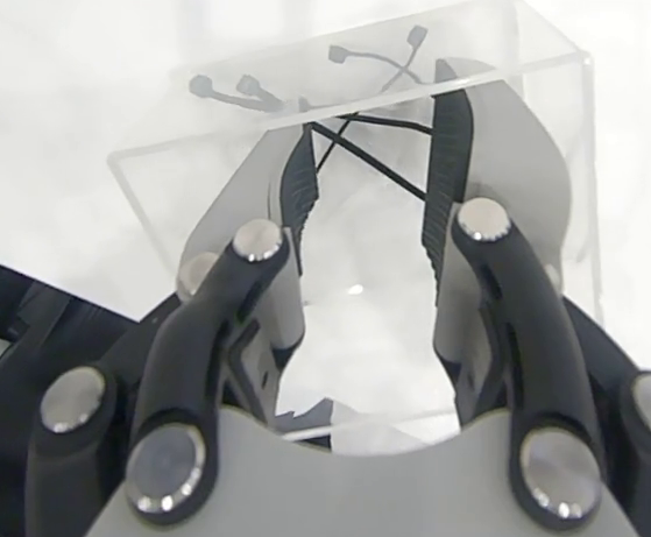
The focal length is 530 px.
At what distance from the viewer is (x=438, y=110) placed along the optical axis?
10.5 centimetres

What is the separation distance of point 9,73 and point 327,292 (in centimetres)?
11.4

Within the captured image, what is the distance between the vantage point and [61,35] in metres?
0.128

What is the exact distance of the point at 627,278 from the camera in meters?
0.174

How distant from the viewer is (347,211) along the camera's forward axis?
16.2 cm

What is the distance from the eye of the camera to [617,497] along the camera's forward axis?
70 mm

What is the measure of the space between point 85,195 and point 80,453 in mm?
105

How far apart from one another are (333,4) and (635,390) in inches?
3.92

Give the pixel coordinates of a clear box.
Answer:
[550, 179]

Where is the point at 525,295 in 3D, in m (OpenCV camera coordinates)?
(0.029, 0.003, 0.078)

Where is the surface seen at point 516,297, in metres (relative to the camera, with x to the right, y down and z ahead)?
(0.028, 0.003, 0.078)

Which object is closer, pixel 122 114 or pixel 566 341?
pixel 566 341

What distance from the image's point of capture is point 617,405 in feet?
0.239

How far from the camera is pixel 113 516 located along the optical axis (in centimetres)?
6.7

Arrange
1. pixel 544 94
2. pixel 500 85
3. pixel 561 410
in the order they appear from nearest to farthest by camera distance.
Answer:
pixel 561 410 → pixel 500 85 → pixel 544 94

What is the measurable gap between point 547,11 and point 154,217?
0.128m

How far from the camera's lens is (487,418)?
0.070 meters

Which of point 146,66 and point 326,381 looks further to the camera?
point 326,381
